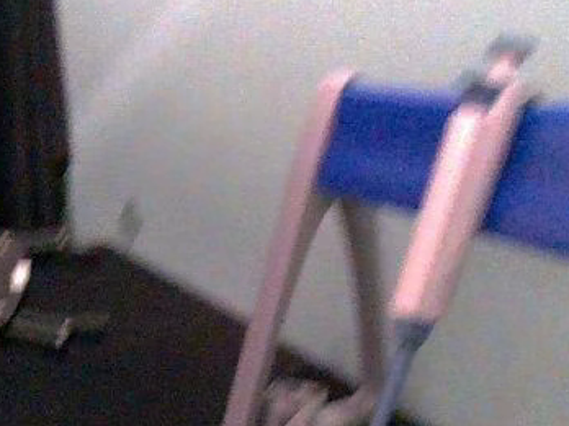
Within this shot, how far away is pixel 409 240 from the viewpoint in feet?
1.729

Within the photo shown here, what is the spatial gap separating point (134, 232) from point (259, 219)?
278 mm

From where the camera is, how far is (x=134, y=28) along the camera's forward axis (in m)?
0.806

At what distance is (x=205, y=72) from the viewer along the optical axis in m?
0.705

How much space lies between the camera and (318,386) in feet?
1.862

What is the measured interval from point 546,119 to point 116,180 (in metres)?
0.689

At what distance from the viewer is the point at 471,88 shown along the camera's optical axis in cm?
30.4

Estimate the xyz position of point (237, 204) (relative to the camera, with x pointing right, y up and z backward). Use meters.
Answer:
(-0.051, 0.008, -0.692)

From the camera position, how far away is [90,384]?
0.544 m

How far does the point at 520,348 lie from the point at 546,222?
7.18 inches

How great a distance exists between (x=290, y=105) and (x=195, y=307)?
257 mm

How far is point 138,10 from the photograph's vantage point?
31.23 inches

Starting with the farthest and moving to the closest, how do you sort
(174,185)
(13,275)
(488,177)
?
(174,185), (13,275), (488,177)

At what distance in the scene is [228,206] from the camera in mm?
705

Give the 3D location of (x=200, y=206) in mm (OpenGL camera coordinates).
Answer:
(-98, 7, -748)

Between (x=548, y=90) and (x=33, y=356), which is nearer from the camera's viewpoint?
(x=548, y=90)

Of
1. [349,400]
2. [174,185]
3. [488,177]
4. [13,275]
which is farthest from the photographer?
[174,185]

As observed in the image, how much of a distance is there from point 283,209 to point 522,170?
15.6cm

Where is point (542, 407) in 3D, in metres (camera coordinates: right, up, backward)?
(0.177, -0.134, -0.445)

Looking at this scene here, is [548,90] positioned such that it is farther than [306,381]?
No

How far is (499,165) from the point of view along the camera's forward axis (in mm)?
315

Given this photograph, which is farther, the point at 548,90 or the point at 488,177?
the point at 548,90

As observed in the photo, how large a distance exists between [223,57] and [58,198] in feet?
1.568
